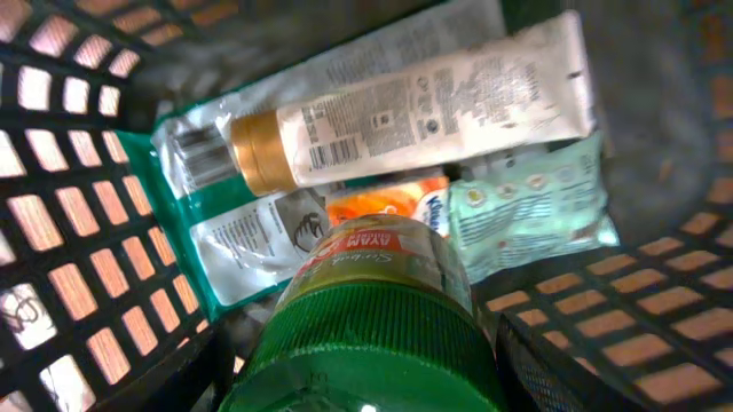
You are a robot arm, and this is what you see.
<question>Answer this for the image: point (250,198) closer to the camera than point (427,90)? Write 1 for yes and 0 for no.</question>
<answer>0</answer>
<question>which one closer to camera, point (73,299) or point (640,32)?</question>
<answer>point (73,299)</answer>
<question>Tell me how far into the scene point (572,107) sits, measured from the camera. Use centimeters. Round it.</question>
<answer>about 22 centimeters</answer>
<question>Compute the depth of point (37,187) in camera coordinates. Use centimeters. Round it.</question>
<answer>about 17 centimeters</answer>
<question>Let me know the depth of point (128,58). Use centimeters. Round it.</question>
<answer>about 22 centimeters</answer>
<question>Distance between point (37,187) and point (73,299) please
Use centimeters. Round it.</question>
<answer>about 6 centimeters</answer>
